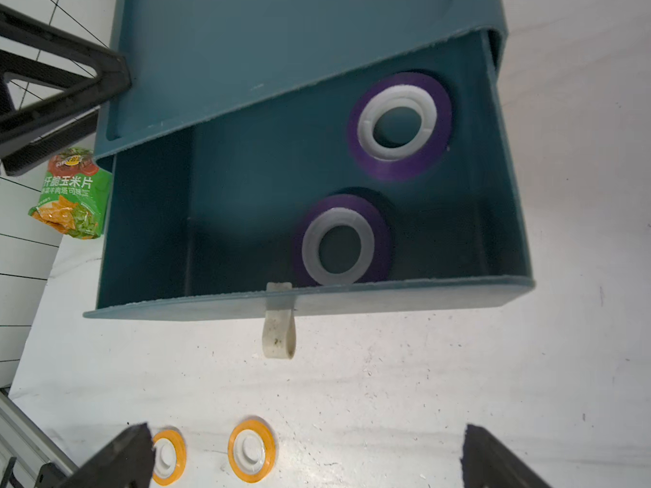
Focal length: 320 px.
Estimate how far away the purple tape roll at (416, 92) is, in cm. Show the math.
Real size ~ 5.8 cm
Opposite edges: (366, 91), (436, 161)
Size in pixels = sqrt((436 - 366)**2 + (161 - 91)**2) = 99 px
Distance = focal length * real size / size in pixels = 320 * 5.8 / 99 = 18.7 cm
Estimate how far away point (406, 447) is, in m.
0.283
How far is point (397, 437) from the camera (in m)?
0.287
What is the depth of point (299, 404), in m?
0.330
